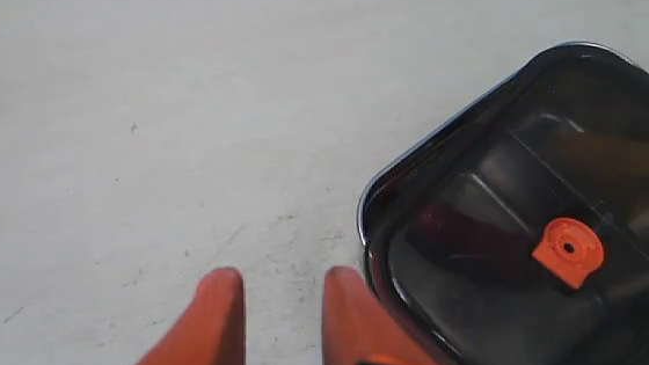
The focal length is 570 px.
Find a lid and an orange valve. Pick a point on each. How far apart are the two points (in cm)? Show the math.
Lid: at (505, 232), depth ~ 35.9 cm
Orange valve: at (570, 249), depth ~ 35.2 cm
Offset across the image ~ 3.8 cm
Depth offset = 35.9 - 35.2 = 0.7 cm
Distance = sqrt(offset across the image**2 + depth offset**2) = sqrt(3.8**2 + 0.7**2) = 3.9 cm
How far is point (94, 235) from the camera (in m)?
0.35
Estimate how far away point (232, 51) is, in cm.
42.5
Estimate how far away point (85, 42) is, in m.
0.42
